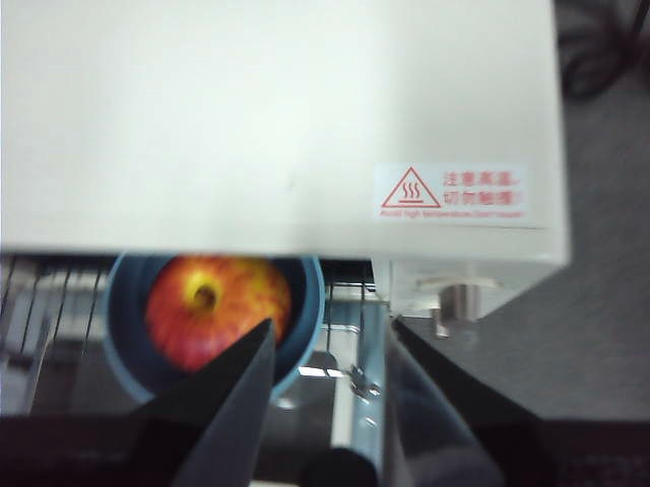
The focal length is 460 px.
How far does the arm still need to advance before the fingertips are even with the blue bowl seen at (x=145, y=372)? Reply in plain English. The blue bowl seen at (x=145, y=372) lies ahead of the gripper tips, along the gripper axis, by 76 millimeters.
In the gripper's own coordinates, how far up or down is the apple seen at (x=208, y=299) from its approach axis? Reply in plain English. The gripper's vertical error to the apple seen at (x=208, y=299), expressed in its own frame, is 37 millimeters down.
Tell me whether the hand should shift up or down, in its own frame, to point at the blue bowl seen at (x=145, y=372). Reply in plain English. In the gripper's own frame, the vertical direction toward the blue bowl seen at (x=145, y=372) is down.
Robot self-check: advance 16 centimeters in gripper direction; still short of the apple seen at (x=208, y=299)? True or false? False.
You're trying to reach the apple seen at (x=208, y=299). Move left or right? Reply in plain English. Aligning the TCP with the apple seen at (x=208, y=299) requires a shift to the left.
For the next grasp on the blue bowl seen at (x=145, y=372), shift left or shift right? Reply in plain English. In the photo, the blue bowl seen at (x=145, y=372) is found to the left of the gripper.
